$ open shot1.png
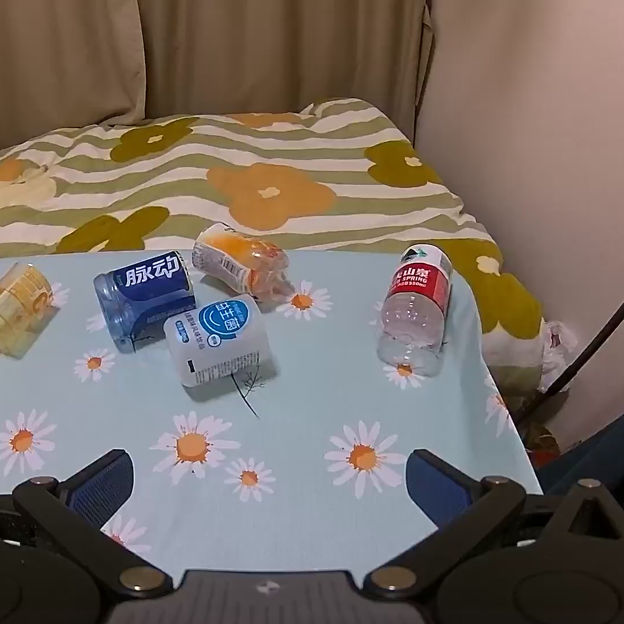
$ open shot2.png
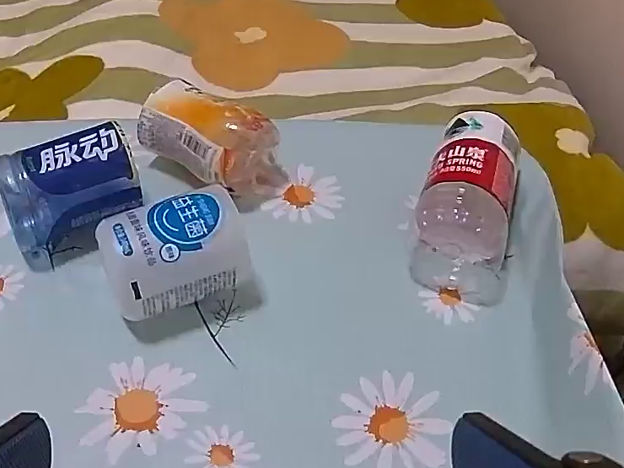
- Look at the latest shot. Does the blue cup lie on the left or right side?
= left
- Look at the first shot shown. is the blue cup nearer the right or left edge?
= left
